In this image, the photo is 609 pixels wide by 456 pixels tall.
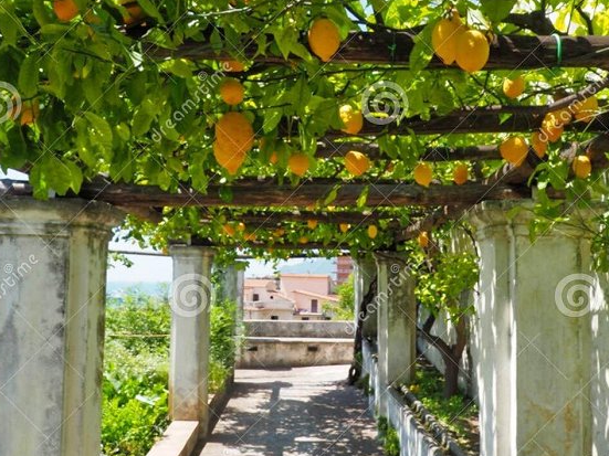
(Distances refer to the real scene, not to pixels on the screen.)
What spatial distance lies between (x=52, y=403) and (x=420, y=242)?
14.2ft

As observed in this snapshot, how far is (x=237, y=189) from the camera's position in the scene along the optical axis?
14.9 ft

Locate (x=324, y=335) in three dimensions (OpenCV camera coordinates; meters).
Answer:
(0.62, 3.35, 19.59)

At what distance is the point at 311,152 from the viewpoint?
8.31 ft

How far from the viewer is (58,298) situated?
378 centimetres

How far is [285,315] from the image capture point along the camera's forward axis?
40.8 m

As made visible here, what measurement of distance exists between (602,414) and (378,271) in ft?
17.5

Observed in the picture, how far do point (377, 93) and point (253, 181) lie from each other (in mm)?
1980

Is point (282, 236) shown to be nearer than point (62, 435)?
No

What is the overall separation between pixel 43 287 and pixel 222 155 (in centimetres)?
214

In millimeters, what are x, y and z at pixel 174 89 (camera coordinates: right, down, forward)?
(-406, -430, 1921)

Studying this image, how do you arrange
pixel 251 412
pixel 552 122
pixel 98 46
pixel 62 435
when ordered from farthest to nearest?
pixel 251 412, pixel 62 435, pixel 552 122, pixel 98 46

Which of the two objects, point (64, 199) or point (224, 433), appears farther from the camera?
point (224, 433)

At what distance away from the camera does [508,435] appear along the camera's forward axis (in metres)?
4.15

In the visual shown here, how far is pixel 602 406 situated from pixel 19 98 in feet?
15.9

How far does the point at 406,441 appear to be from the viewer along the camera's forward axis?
7.33m

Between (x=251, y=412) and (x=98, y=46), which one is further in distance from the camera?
(x=251, y=412)

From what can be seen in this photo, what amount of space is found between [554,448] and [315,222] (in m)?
3.35

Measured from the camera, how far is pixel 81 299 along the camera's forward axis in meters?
3.99

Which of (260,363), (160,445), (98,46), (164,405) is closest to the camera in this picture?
(98,46)

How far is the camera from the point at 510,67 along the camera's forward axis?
2015 mm

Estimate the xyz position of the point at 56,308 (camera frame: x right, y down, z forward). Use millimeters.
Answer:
(-1513, 493, 3783)

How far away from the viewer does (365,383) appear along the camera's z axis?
1258 cm
